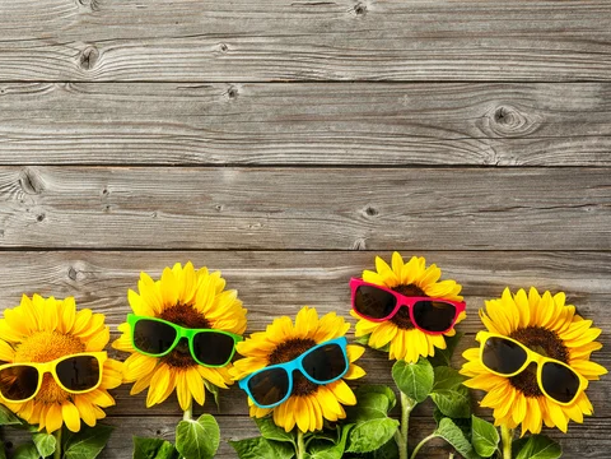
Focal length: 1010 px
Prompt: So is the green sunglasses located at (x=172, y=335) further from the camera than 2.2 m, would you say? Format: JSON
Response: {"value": false}

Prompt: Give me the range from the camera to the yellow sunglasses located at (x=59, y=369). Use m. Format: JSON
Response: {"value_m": 1.28}

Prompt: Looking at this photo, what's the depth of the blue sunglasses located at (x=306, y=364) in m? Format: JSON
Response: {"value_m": 1.29}

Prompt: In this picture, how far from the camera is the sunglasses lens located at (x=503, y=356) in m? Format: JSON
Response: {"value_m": 1.30}

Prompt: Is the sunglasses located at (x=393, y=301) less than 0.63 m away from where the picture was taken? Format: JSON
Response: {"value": false}

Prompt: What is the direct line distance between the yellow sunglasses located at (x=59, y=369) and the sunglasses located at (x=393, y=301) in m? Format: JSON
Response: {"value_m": 0.44}

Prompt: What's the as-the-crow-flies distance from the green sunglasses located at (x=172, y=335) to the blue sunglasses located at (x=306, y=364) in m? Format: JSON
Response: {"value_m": 0.18}

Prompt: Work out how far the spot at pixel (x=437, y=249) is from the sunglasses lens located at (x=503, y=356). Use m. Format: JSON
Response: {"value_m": 0.17}

